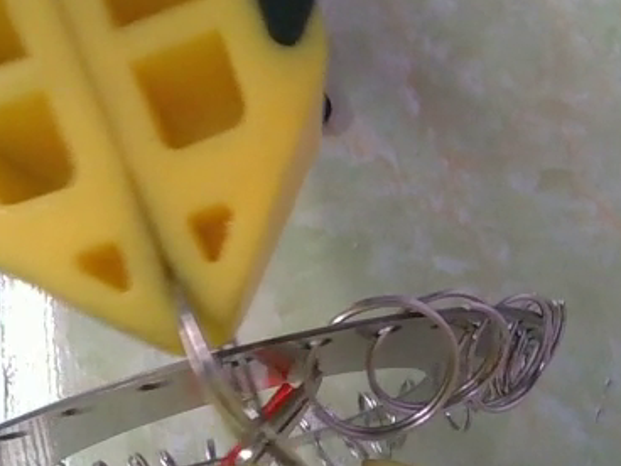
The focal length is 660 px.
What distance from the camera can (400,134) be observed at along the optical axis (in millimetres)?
300

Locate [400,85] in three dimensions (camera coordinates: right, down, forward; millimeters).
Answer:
(42, -70, 311)

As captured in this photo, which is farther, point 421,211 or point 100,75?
point 421,211

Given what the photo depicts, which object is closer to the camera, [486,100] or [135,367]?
[135,367]

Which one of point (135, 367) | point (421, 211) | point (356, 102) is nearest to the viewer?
point (135, 367)

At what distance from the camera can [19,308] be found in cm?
25.8

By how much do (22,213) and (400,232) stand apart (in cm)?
22.0

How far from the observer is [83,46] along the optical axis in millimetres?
67

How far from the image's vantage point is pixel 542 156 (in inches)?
11.72

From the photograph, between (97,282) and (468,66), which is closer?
(97,282)

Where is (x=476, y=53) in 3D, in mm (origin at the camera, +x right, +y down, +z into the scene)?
(81, -87, 321)

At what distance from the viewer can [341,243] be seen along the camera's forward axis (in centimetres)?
27.5

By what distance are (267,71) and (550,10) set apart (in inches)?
12.16

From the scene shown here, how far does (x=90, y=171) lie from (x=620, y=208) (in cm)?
27.0

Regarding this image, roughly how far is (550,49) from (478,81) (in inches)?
1.71

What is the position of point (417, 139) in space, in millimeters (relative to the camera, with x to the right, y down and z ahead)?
(48, -42, 299)

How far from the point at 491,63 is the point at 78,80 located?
0.28 m

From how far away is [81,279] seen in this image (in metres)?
0.07

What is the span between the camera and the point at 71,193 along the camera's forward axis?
6.9 centimetres

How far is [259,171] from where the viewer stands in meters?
0.07

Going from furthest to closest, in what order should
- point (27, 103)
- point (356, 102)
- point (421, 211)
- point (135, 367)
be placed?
1. point (356, 102)
2. point (421, 211)
3. point (135, 367)
4. point (27, 103)

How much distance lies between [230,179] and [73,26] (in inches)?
0.89

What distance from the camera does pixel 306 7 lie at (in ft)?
0.23
